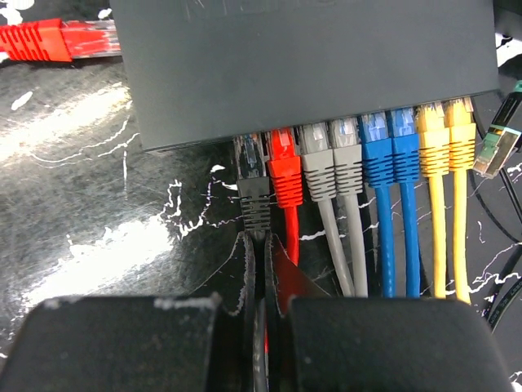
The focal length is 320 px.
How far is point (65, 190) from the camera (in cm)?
13.9
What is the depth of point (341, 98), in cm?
12.7
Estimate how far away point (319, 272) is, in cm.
16.4
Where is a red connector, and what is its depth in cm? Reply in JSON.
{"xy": [53, 40], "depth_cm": 12.3}
